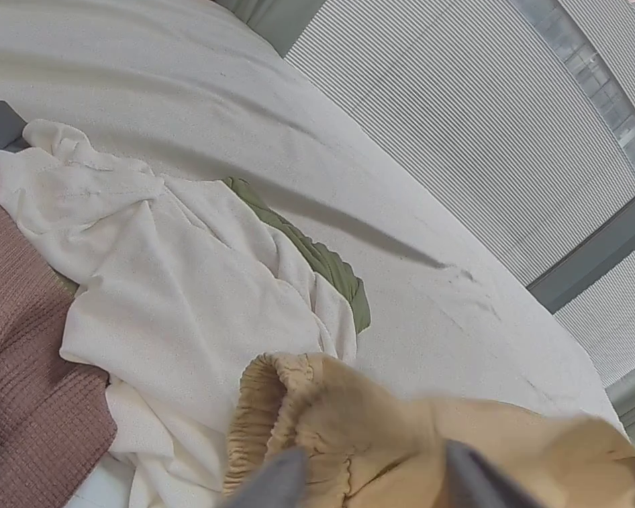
[INFO] sensor-to-pixel (262,182) distance: 0.356 meters
[INFO] pixel (614,367) depth: 1.239 meters
[INFO] pixel (57,152) distance from viewpoint: 0.183 meters
[INFO] distance camera to pixel (123,47): 0.360 meters
[INFO] pixel (188,288) distance from viewpoint: 0.162 meters
[INFO] point-to-point distance pixel (57,152)–pixel (262,182): 0.201 meters
[INFO] pixel (426,386) camera distance: 0.313 meters
[INFO] depth at pixel (226,468): 0.120 meters
